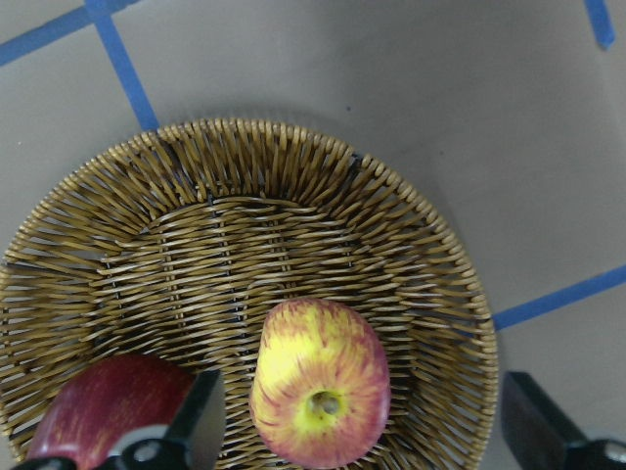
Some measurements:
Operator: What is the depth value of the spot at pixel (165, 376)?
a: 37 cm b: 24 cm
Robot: b
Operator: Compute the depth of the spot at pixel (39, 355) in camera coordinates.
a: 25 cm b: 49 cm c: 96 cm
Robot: a
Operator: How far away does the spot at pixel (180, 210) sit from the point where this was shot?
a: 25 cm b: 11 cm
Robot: a
